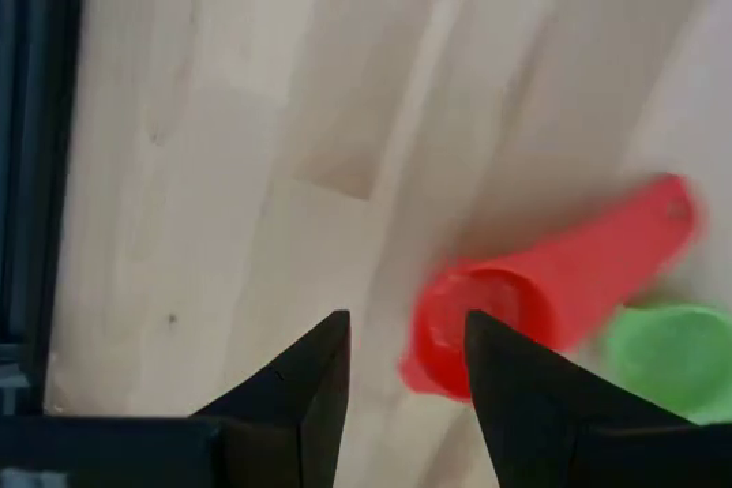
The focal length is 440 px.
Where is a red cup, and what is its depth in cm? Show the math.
Position in the image: (545, 295)
Opposite edges: (527, 249), (576, 343)
Span in pixels = √((576 − 527)² + (343 − 249)²) = 106 px
True span ≈ 4.1 cm
Depth = focal length × true span ÷ span in pixels = 440 × 4.1 ÷ 106 = 17.0 cm
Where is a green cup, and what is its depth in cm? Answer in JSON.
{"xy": [682, 357], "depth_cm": 18.1}
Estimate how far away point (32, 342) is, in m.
0.228
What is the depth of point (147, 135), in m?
0.203
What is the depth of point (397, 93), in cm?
18.4
